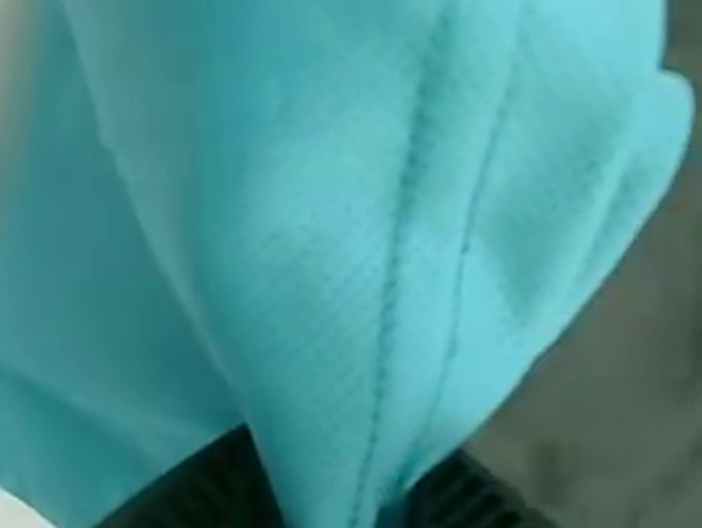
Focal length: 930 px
The camera is separated from the teal shirt seen at column 363, row 228 by 10.1 centimetres.
The spot at column 369, row 299 and the spot at column 340, row 441 are 1.8 centimetres apart.
From the look of it, the spot at column 342, row 215 is 10.0 centimetres from the camera.
From the spot at column 348, row 369 to the spot at column 342, row 215 it is 1.7 centimetres.
The range from the camera to the spot at column 359, row 340 is 10.3 centimetres.
The camera sees the spot at column 353, row 316 at a depth of 10.2 centimetres.
